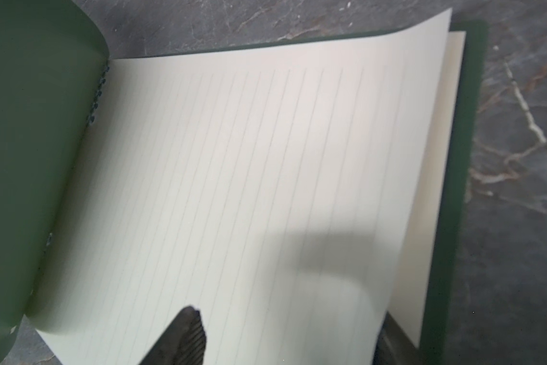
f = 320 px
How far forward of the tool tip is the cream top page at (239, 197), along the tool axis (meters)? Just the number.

0.052

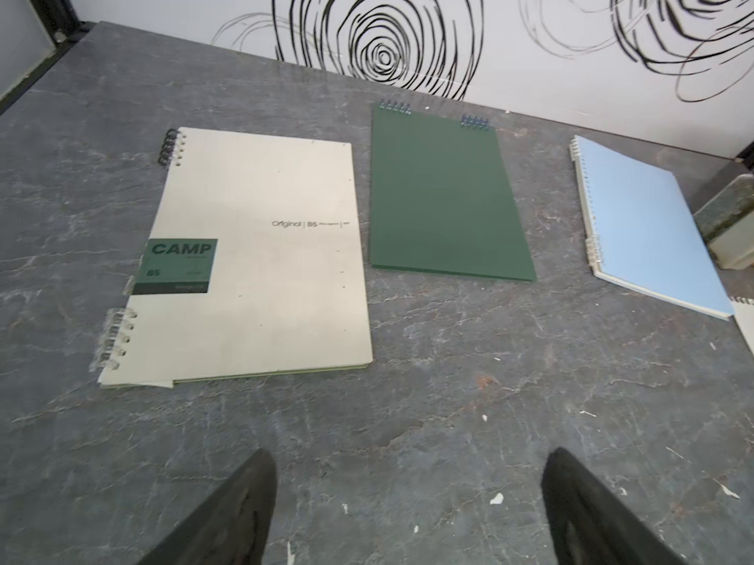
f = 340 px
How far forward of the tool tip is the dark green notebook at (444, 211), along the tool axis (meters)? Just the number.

0.327

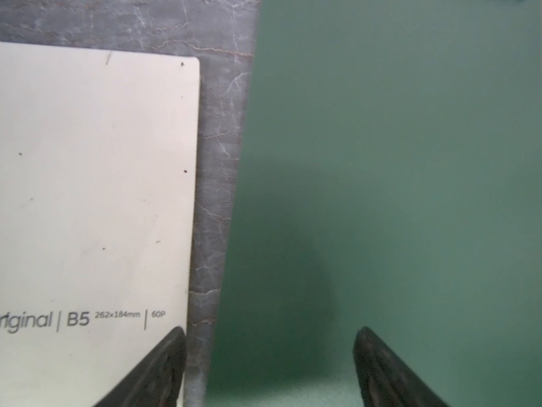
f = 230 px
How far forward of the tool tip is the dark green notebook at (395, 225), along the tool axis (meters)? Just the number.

0.043

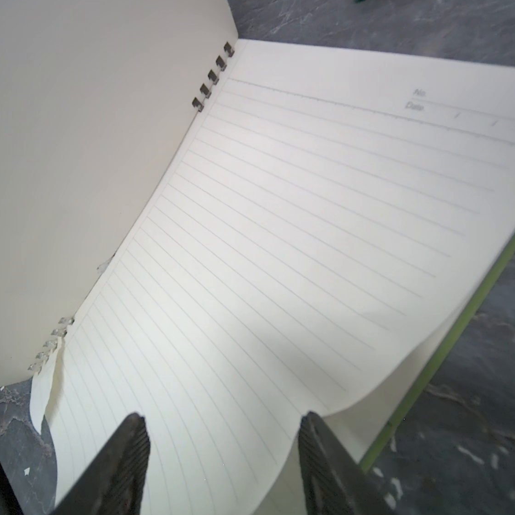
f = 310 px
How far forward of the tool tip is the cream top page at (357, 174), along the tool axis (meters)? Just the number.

0.074

